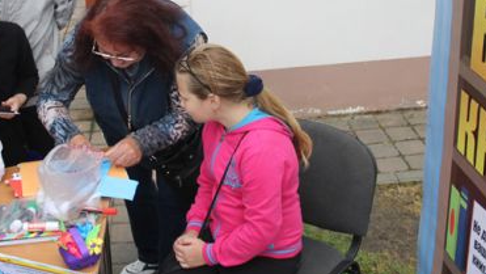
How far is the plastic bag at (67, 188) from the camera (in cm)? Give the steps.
Opposite edges: (68, 144), (68, 222)
Actual size: about 29.5 cm
Size in pixels = 222 - 144 = 78 px
Focal length: about 750 px
Depth = focal length * actual size / size in pixels = 750 * 29.5 / 78 = 283.7 cm
